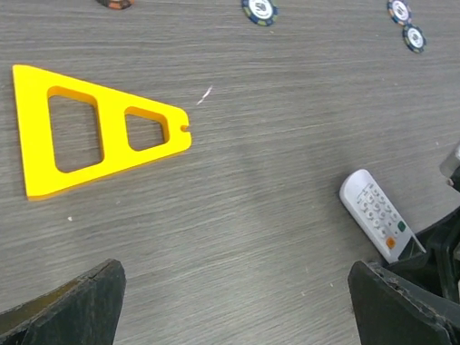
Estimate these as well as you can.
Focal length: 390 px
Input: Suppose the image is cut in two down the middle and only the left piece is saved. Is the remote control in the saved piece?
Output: no
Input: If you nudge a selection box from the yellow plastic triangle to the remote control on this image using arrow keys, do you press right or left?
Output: right
